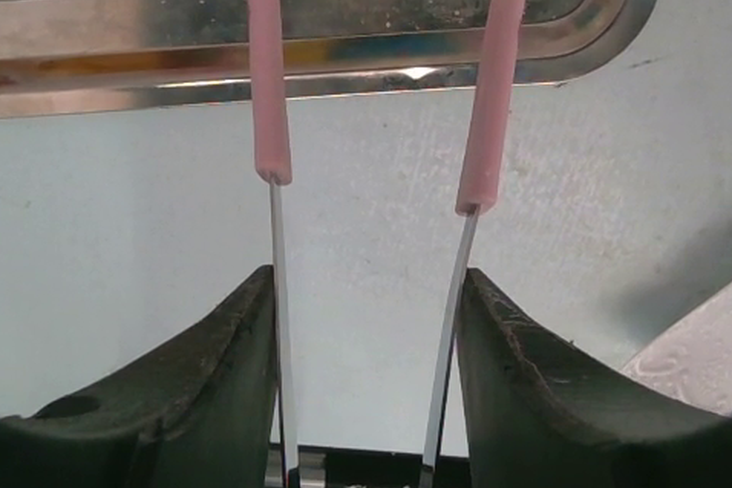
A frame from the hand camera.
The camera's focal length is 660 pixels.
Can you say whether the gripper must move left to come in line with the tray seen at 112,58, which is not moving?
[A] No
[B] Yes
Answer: B
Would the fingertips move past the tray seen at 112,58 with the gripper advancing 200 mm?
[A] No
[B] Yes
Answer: B
